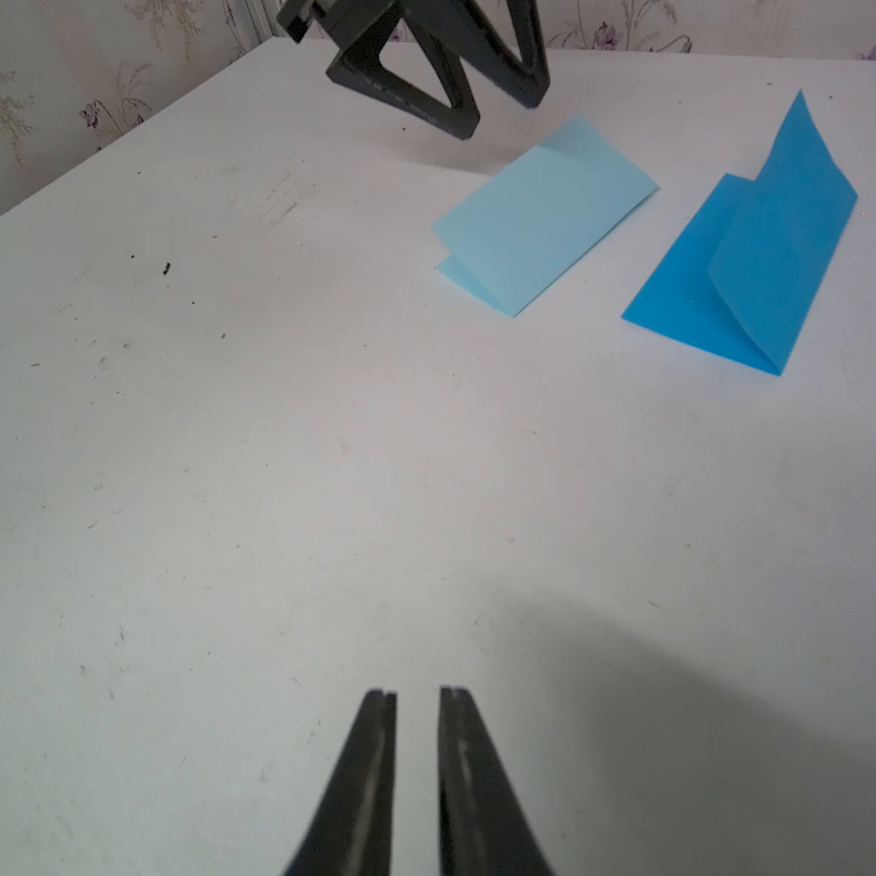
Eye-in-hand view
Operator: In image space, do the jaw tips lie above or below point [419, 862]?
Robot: Above.
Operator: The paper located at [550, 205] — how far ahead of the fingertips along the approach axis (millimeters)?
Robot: 214 millimeters.
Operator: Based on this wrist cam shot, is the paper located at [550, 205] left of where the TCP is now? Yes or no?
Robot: No.
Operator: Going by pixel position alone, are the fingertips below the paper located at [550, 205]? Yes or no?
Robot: Yes.
